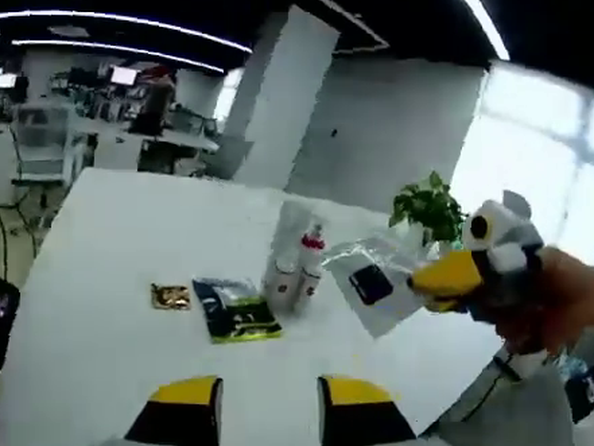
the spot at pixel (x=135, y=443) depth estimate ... 5.3cm
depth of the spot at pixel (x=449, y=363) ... 29.8cm
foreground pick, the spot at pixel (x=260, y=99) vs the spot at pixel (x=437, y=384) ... the spot at pixel (x=437, y=384)
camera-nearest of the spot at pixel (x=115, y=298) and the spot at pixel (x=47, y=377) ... the spot at pixel (x=47, y=377)
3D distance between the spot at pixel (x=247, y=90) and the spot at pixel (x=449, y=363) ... 313.7cm
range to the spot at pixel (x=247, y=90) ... 287.3cm
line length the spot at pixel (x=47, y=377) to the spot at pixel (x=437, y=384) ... 46.1cm
